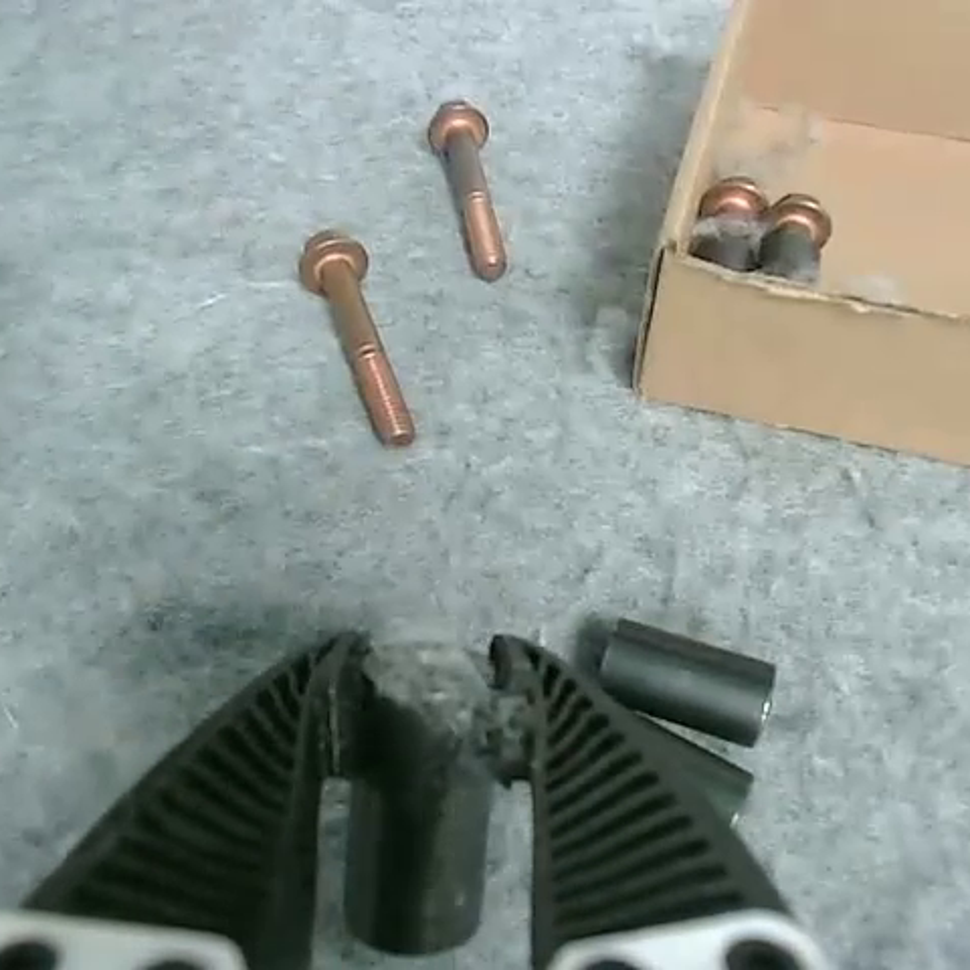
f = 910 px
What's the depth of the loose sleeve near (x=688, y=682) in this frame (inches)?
7.1 inches
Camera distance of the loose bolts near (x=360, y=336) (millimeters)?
246 millimeters
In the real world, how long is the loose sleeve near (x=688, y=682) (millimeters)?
41 millimeters
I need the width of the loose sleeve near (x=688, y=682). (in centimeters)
1.7 centimeters
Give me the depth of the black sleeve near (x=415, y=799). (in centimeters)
10.5 centimeters
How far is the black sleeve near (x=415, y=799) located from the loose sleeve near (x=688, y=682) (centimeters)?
8.9 centimeters
